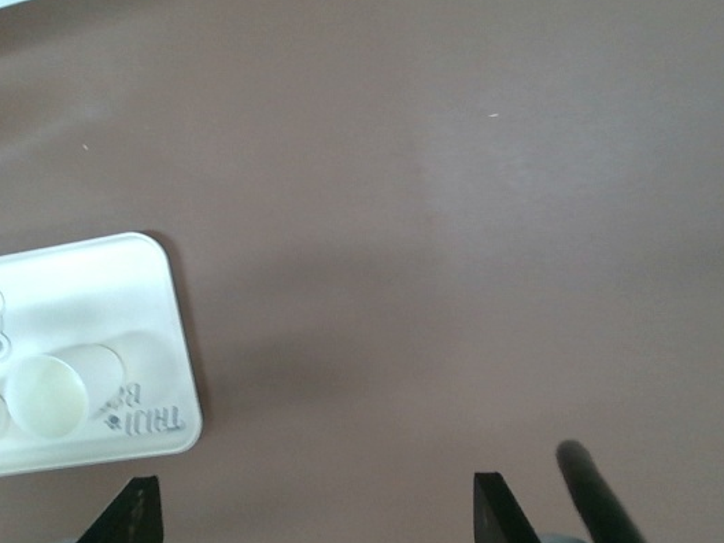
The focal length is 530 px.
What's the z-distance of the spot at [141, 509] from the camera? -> 0.132 m
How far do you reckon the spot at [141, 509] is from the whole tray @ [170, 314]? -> 0.401 m
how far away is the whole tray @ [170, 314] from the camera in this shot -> 0.512 m
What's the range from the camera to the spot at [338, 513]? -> 0.521 m
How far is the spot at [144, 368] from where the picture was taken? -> 0.520 m
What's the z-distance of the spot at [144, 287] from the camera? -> 0.511 m
